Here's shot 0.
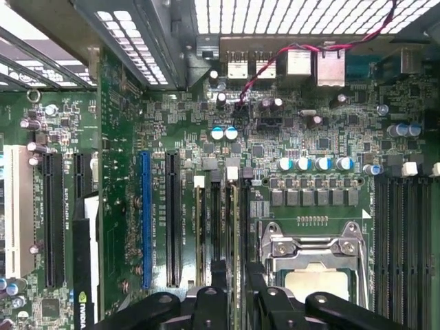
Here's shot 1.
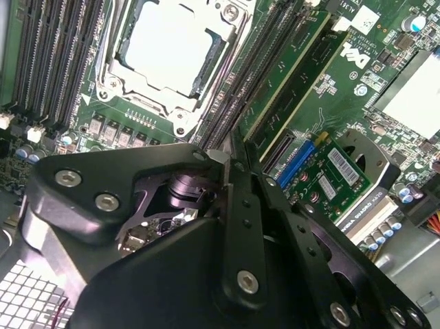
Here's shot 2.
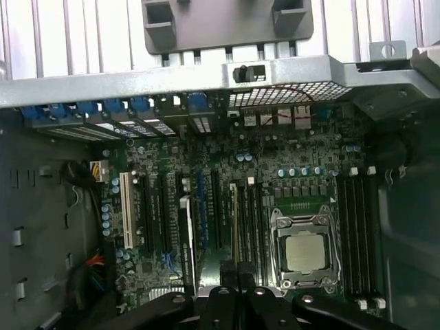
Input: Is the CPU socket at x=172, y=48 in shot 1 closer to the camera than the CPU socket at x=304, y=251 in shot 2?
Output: Yes
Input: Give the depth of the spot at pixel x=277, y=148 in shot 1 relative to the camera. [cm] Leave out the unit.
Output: 19.3
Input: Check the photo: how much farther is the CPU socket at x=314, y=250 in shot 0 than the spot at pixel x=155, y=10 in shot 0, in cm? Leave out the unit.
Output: 8.9
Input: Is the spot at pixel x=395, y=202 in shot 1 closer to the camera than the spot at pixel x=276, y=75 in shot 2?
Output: No
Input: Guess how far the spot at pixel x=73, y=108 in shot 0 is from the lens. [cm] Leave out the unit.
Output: 18.6
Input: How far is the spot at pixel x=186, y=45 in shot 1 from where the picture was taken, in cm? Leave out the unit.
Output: 15.9
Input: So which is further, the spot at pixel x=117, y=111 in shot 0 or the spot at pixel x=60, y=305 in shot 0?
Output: spot at pixel x=60, y=305 in shot 0
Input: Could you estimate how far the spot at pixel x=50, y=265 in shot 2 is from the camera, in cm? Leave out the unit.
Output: 22.9
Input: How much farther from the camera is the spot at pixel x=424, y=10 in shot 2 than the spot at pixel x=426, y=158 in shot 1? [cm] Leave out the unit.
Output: 13.1
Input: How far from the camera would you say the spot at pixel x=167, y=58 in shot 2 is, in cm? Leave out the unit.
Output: 33.8
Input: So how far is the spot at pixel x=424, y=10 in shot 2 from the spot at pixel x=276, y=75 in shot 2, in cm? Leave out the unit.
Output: 31.1
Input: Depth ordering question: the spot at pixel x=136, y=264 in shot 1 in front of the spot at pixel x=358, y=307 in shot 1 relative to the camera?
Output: Yes
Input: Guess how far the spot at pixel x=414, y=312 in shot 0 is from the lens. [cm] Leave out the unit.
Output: 18.7
